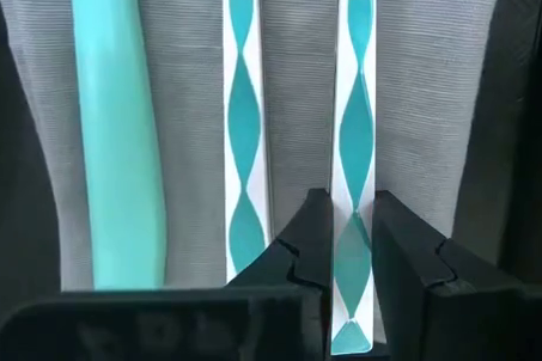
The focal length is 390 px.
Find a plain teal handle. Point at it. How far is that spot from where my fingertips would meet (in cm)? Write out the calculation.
Where the fingertips would meet: pixel (360, 213), depth ≈ 10.9 cm
Plain teal handle: pixel (115, 111), depth ≈ 10.0 cm
Forward = object depth - fingertip depth = 10.0 - 10.9 = -0.9 cm
Right of the fingertips ≈ -6.4 cm
Down from the fingertips ≈ -2.8 cm
Distance = √(forward² + right² + down²) = √((-0.9)² + (-6.4)² + (-2.8)²) = 7.0 cm
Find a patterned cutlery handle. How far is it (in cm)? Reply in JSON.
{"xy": [352, 171], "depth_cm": 10.5}
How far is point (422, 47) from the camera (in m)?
0.101
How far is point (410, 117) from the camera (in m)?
0.107
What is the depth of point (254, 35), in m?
0.095
